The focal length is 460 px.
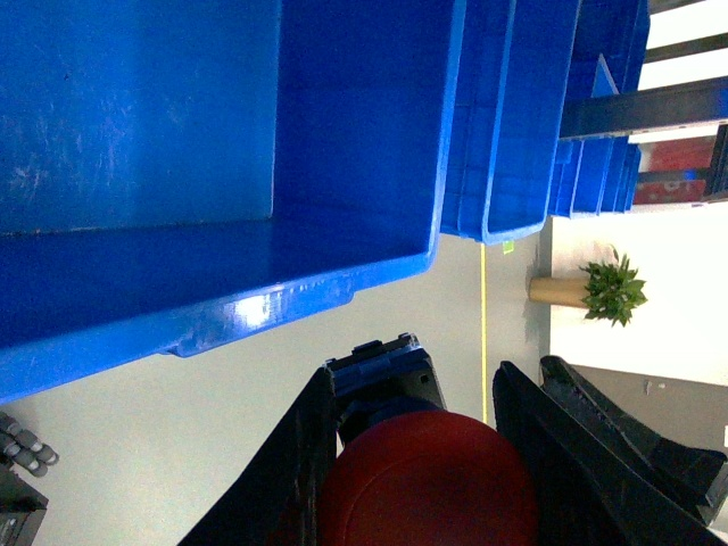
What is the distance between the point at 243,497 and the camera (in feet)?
0.207

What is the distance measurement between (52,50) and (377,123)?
0.719 feet

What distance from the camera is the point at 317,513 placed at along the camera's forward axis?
0.075 m

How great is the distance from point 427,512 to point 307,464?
2.1cm

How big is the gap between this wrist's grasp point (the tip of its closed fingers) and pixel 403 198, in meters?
0.273

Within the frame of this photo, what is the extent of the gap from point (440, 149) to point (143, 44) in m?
0.223

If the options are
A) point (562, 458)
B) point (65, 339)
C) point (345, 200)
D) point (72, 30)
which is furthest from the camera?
point (345, 200)

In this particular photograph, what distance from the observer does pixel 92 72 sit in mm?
290

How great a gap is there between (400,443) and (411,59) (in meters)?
0.331

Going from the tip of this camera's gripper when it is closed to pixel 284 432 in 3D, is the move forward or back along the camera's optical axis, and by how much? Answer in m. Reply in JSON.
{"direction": "back", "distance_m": 0.027}

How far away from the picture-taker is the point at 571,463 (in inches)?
2.65

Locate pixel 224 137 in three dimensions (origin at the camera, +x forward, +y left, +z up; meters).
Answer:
(0.378, 0.116, 0.119)

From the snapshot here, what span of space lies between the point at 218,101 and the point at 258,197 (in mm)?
88

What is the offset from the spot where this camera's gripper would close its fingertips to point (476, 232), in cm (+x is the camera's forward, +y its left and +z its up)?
(39.4, -11.4, 7.3)

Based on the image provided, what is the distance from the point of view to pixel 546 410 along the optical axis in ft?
0.258

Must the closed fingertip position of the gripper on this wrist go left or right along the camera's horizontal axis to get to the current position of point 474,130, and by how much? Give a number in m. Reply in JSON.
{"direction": "right", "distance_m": 0.108}

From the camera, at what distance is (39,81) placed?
26.7cm

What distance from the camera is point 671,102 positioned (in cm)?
65.7

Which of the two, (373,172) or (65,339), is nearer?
(65,339)

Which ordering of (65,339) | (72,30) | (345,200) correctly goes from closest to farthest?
(65,339), (72,30), (345,200)

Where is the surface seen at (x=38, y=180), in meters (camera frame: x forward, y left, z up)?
(0.274, 0.198, 0.061)

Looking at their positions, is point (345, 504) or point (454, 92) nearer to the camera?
point (345, 504)

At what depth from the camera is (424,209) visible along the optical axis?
0.351 metres

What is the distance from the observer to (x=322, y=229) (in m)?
0.395

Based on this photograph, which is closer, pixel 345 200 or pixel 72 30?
pixel 72 30

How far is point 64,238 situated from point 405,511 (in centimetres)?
28.7

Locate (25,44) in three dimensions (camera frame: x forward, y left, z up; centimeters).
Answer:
(25.9, 19.4, 13.5)
